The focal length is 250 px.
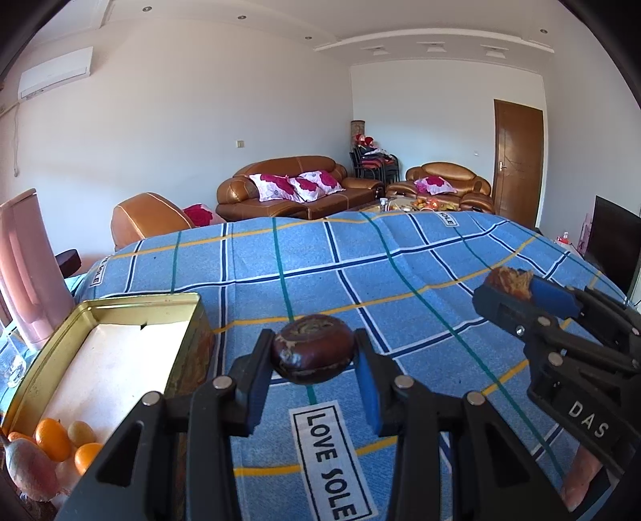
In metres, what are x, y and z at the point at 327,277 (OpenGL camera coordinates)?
(0.019, -0.004, -0.323)

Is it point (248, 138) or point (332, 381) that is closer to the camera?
point (332, 381)

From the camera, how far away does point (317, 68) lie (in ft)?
9.421

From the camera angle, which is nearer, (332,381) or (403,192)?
(332,381)

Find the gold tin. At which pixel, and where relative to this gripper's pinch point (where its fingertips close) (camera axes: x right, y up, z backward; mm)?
[176, 298], offset (-141, 10, -91)

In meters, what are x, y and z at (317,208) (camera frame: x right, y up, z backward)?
(0.040, 0.641, -2.342)

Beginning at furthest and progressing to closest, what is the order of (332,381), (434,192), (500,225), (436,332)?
(434,192), (500,225), (436,332), (332,381)

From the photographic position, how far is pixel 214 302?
0.280 meters

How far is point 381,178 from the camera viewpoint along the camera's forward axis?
354.4cm

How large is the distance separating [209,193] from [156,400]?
2.739m

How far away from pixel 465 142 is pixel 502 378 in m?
4.174

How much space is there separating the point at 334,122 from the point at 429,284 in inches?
161.97

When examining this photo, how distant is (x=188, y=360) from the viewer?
0.532 feet

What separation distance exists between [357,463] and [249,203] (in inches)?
92.06

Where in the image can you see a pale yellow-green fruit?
[81, 432]

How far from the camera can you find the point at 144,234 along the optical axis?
954 mm

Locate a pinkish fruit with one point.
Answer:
(30,467)

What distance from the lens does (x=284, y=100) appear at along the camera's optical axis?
8.861 ft

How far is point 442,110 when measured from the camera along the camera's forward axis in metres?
2.909

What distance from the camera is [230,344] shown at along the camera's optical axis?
0.228 m
